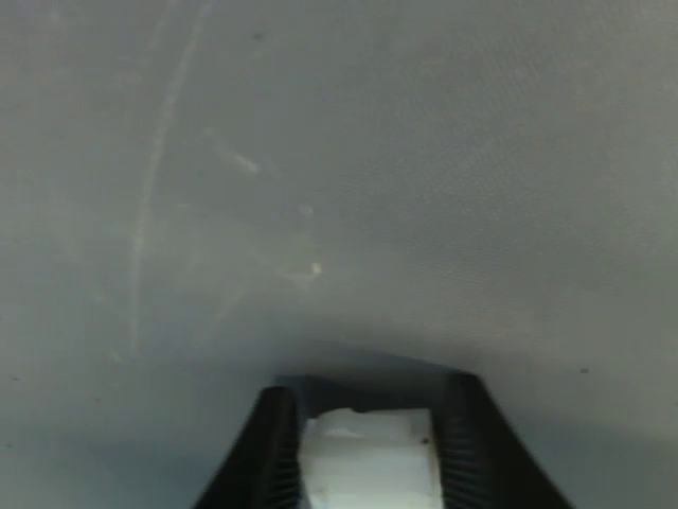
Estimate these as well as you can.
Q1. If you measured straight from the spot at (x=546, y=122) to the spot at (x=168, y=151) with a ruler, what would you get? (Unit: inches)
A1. Just about 2.2 in.

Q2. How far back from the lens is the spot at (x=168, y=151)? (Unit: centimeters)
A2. It's about 10.0 cm away.

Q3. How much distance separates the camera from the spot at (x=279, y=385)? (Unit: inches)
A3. I'd say 4.8 in.

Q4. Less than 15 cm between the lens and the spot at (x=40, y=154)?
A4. Yes.

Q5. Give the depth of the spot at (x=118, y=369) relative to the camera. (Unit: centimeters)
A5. It's about 12.5 cm away.

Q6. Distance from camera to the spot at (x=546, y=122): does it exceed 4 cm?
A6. Yes.

